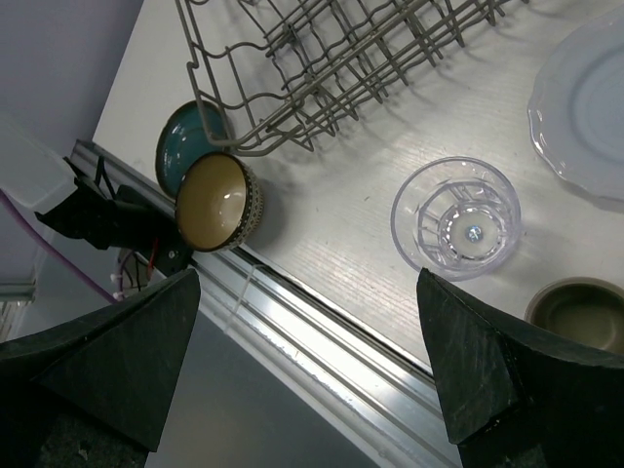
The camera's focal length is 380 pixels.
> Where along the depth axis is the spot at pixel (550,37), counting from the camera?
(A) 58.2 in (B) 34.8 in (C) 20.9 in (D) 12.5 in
D
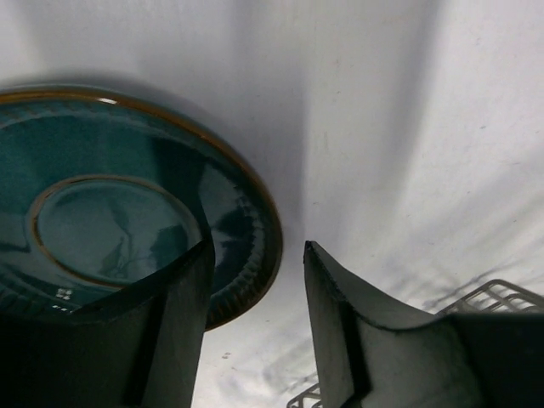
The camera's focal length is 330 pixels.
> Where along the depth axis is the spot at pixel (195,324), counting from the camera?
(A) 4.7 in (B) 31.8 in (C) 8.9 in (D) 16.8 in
A
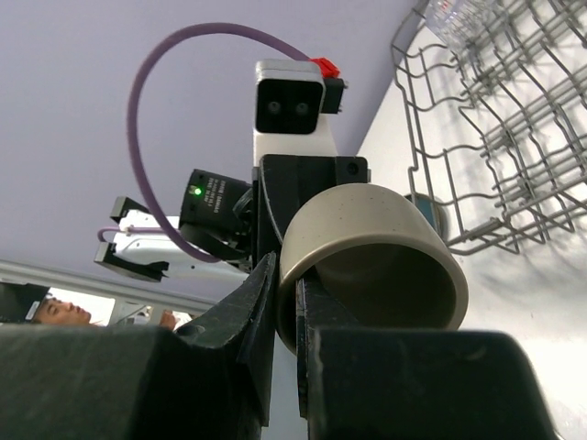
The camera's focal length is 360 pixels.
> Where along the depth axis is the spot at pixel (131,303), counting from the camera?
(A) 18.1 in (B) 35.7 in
B
